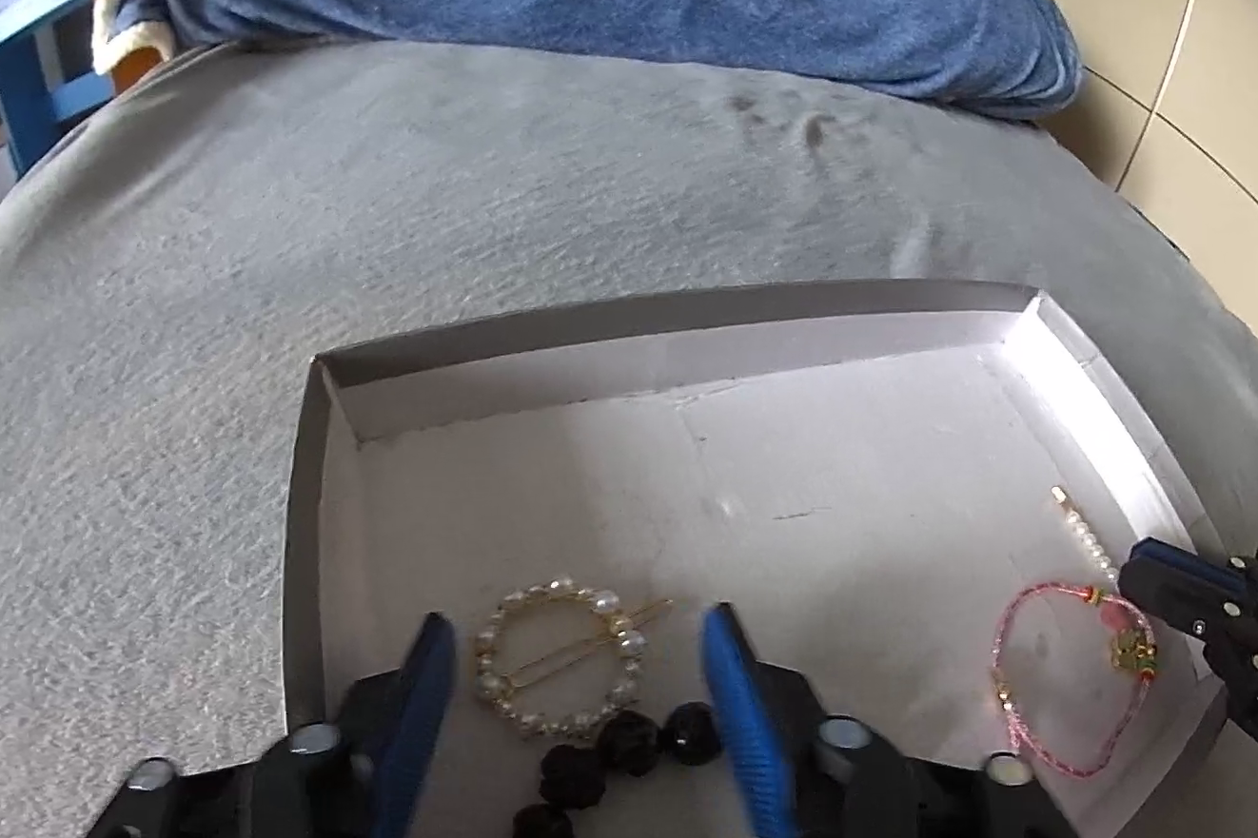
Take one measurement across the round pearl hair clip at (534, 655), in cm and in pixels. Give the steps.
Physical size ~ 3.8 cm
Edges: (475, 653), (640, 660)
Apparent size = sqrt((640 - 475)**2 + (660 - 653)**2) = 165 px
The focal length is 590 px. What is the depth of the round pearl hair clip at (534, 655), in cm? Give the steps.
Depth = focal length * physical size / apparent size = 590 * 3.8 / 165 = 13.6 cm
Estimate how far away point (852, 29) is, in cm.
52.2
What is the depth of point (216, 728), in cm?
11.5
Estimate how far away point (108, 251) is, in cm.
23.1
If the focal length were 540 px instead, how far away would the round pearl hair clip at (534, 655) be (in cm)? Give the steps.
Depth = focal length * physical size / apparent size = 540 * 3.8 / 165 = 12.4 cm
